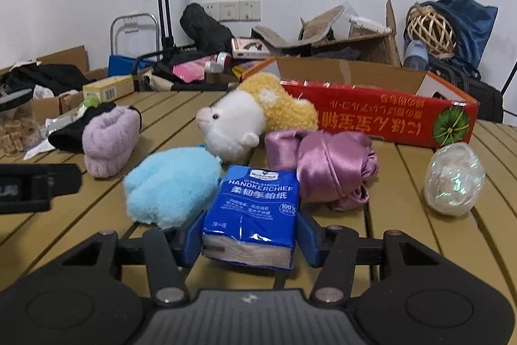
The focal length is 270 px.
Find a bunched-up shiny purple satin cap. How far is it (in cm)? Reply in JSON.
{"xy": [334, 167], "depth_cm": 18.1}
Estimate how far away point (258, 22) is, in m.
1.02
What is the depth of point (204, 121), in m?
0.26
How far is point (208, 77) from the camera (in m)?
0.66
